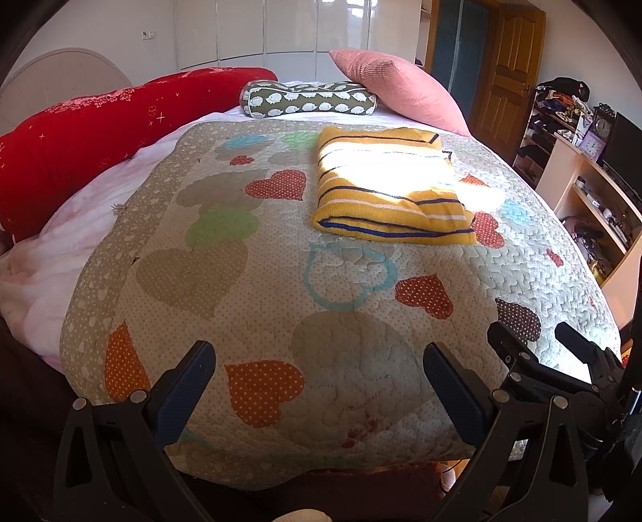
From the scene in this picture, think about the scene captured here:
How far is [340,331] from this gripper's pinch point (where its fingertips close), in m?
0.07

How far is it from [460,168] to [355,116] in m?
0.37

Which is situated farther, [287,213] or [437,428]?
[287,213]

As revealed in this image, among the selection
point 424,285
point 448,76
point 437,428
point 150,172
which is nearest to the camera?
point 437,428

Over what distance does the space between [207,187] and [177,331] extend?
0.26 meters

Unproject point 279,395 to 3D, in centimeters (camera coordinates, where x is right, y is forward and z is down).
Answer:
(-3.0, 16.7, 9.3)

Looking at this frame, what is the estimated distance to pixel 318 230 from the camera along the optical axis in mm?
284

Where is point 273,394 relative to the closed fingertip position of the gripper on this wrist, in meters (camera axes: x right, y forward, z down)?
(-0.034, 0.036, 0.058)

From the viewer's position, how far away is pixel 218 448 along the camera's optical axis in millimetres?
151

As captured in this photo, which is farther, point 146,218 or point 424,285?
point 146,218

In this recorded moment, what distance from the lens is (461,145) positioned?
538 mm

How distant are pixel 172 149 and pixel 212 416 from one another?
1.868ft

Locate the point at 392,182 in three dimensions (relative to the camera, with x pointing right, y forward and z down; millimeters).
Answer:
(85, 268, -103)

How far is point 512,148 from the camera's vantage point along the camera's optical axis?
1.72 meters

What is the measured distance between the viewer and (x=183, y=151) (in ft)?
1.47

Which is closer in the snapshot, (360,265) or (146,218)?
(360,265)

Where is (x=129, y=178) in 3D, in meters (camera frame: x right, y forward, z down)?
(-0.422, 0.400, -0.205)

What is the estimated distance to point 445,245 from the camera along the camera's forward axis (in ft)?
0.90

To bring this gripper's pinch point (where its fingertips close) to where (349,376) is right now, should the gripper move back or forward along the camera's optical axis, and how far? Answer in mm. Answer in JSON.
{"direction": "forward", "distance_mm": 46}

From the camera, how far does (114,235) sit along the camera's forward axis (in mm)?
265

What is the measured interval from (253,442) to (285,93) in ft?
2.50

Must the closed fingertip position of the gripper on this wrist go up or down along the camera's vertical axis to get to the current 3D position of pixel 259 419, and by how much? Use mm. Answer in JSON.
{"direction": "down", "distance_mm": 77}

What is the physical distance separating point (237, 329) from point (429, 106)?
747 millimetres

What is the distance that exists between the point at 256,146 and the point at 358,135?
0.24 meters

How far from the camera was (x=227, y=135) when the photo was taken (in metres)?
0.49

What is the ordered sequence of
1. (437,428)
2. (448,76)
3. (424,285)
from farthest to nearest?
(448,76), (424,285), (437,428)

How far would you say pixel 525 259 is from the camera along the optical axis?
0.875 feet
